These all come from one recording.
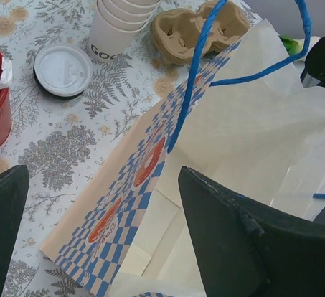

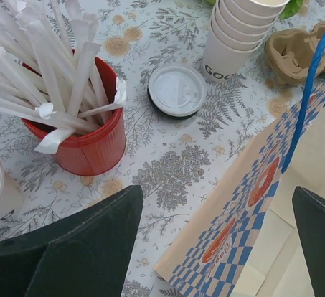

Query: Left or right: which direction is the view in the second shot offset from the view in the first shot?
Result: Left
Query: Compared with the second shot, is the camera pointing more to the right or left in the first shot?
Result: Right
